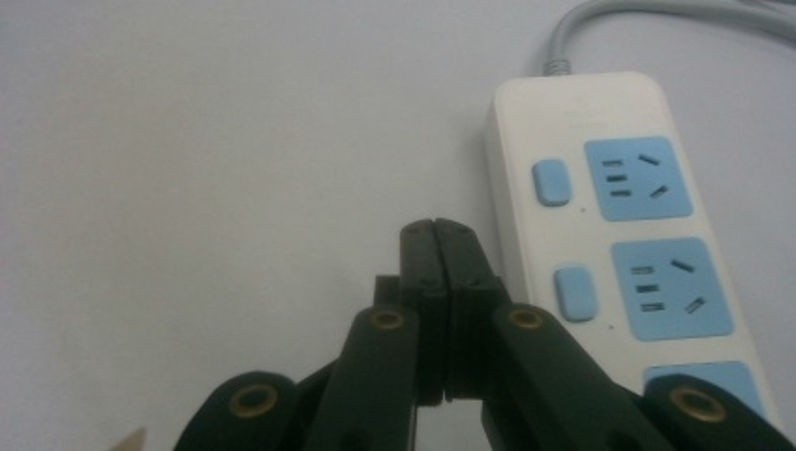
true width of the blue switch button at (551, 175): 1.2cm
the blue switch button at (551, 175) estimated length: 1.7cm
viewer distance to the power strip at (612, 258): 14.1cm
